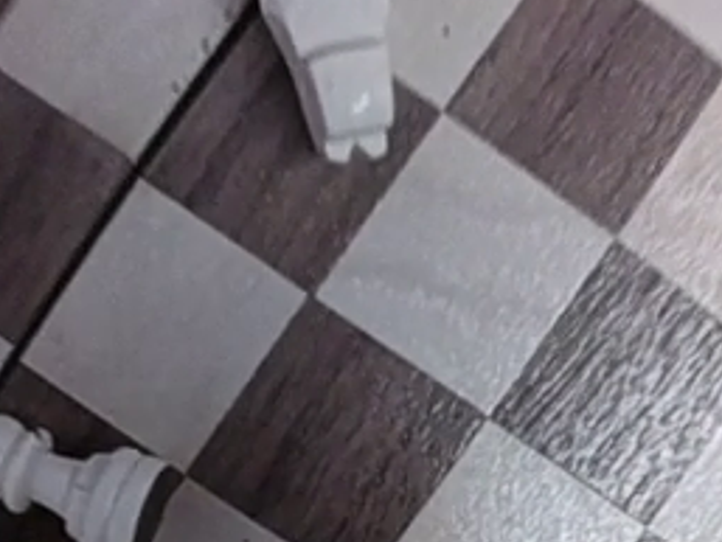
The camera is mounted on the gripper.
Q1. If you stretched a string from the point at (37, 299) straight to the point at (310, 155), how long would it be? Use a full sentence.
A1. The point at (37, 299) and the point at (310, 155) are 42 mm apart.

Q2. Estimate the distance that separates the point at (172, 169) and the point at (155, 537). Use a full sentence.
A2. The point at (155, 537) lies at a distance from the point at (172, 169) of about 51 mm.

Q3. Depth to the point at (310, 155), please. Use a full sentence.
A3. The distance between the lens and the point at (310, 155) is 133 mm.

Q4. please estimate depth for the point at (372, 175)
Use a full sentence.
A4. In this image, the depth of the point at (372, 175) is roughly 134 mm.

